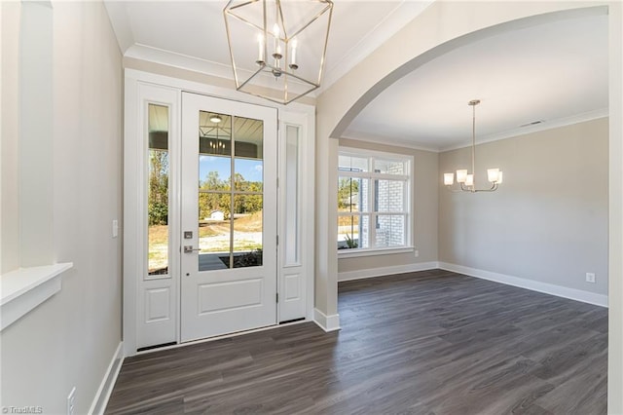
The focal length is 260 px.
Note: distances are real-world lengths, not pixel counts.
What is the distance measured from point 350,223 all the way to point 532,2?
13.8 feet

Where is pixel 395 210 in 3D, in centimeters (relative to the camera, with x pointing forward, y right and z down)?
(571, 183, 7)

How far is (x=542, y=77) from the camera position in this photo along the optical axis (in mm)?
2812

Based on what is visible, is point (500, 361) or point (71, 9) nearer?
point (71, 9)

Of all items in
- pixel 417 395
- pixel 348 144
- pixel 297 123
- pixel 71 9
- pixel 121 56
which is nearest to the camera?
pixel 71 9

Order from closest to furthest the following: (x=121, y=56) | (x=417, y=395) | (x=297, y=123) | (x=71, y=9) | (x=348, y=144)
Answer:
(x=71, y=9), (x=417, y=395), (x=121, y=56), (x=297, y=123), (x=348, y=144)

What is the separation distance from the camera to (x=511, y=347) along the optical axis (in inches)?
103

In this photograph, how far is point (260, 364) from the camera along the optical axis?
2271 mm

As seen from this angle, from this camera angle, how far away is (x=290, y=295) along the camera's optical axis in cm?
307

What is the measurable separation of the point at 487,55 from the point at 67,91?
3.12m

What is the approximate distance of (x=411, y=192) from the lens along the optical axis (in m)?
5.69

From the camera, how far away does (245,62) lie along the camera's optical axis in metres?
2.67

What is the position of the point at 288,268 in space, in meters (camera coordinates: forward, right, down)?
(3.06, -0.27, 0.71)

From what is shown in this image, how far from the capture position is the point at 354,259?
511 cm

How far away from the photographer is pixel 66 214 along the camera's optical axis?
126 cm

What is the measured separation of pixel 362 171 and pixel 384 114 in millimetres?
1487

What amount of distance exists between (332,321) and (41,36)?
303 centimetres

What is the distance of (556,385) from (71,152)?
11.8 feet

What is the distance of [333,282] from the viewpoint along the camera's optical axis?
300 centimetres

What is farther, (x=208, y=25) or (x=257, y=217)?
(x=257, y=217)

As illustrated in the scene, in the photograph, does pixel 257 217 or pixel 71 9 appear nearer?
pixel 71 9

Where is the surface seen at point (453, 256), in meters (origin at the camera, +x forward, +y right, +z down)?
(5.73, 3.09, 1.07)

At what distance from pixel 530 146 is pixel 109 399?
20.8 ft
